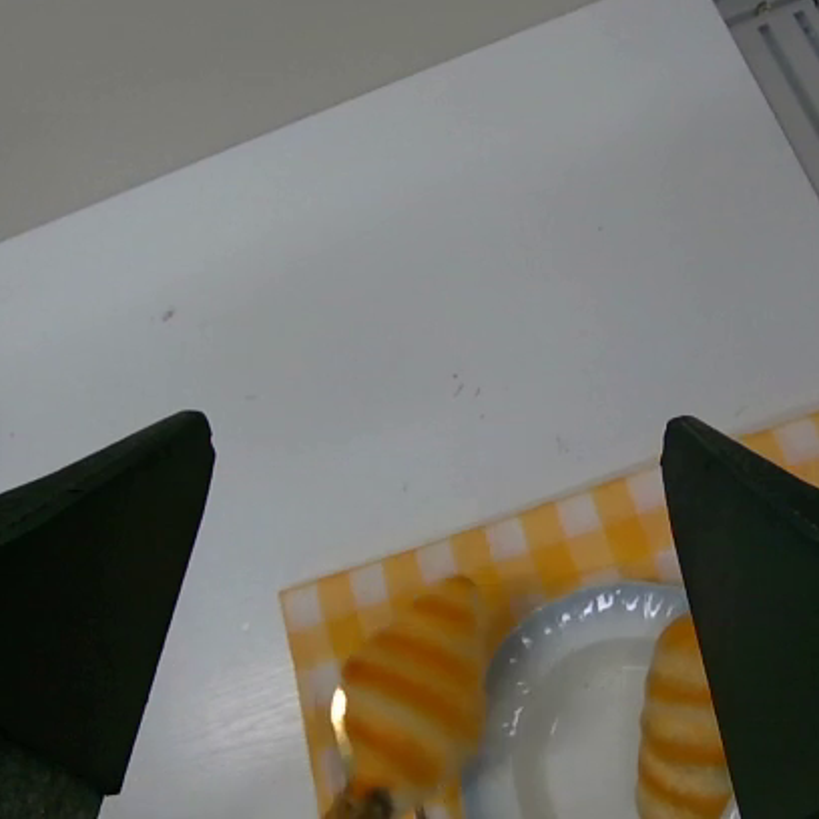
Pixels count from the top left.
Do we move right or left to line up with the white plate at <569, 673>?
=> Should be right.
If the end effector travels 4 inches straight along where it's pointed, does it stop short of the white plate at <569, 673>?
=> No.
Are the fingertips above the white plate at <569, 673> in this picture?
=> Yes.
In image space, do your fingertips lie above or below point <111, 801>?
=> In the frame, the fingertips are above point <111, 801>.
